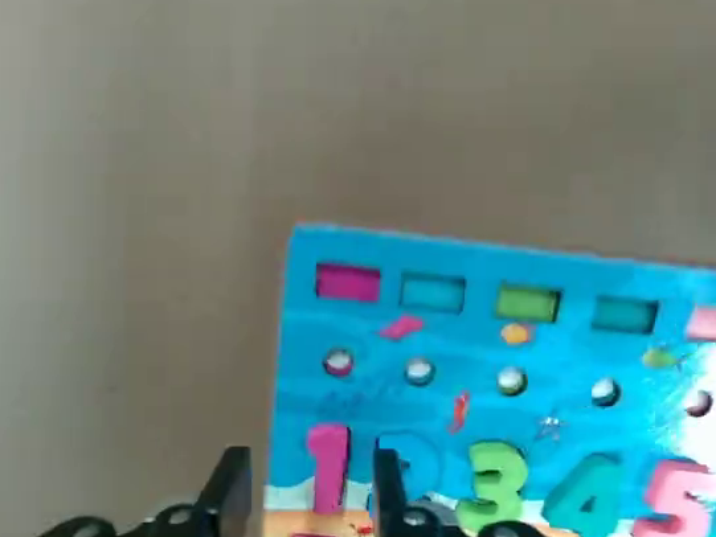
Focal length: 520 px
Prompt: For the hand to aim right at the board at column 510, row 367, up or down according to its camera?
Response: up

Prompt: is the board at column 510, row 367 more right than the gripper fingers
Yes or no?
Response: yes

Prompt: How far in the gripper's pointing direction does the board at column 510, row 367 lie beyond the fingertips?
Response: 3.4 cm

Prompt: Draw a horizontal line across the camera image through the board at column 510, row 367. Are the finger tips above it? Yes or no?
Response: no

